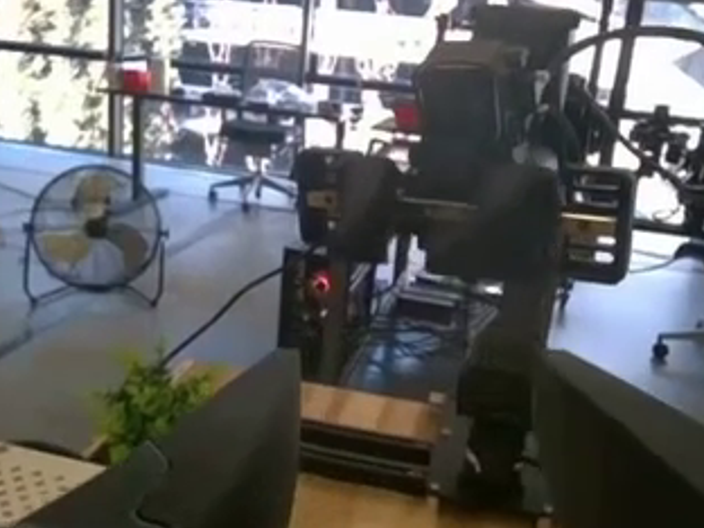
Let me know the depth of the spot at pixel column 400, row 391. Roughly is fine.
It's 244 centimetres away.

does the spot at pixel column 350, row 393 sit closer to the lens than the spot at pixel column 432, row 116 does
no

Which of these is closer to the viewer: the spot at pixel column 332, row 30 or the spot at pixel column 168, row 477?
The spot at pixel column 168, row 477, by the look of it.

Would the spot at pixel column 321, row 407 be more than 100 centimetres from the camera in this shot?
no

How distant is the spot at pixel column 321, row 407 from the spot at pixel column 332, row 30? Roughly is fine.
I get 391 centimetres.

What's the distance to the spot at pixel column 271, row 30 from the camera position? Roughly is fine.
That's 450 centimetres.

Let me check the distance from the spot at pixel column 168, row 477 to the spot at pixel column 350, row 393. Roughly is fine.
It comes to 85 centimetres.

